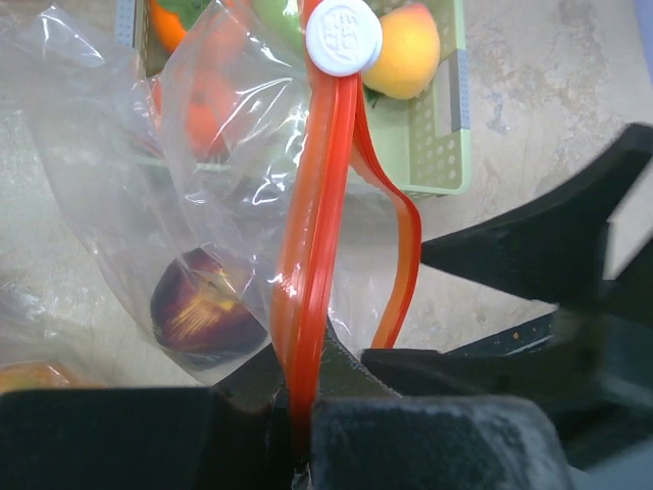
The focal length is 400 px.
Quick one: pixel x=584, y=52 nearer the lens than pixel x=504, y=368?

no

Need the closer of pixel x=615, y=116 and pixel x=587, y=351 to the camera. Answer in a sentence.

Of the two, pixel x=615, y=116 and pixel x=587, y=351, the one nearest the camera is pixel x=587, y=351.

What is the true 3D distance from pixel x=584, y=52 to pixel x=609, y=299? Answer in a sentence.

Pixel x=584, y=52 and pixel x=609, y=299 sit about 60.4 cm from each other.

What is the distance between the camera and pixel x=520, y=107? Answer in a sentence.

Relative to the camera, pixel x=520, y=107 sits at a depth of 51.7 cm.

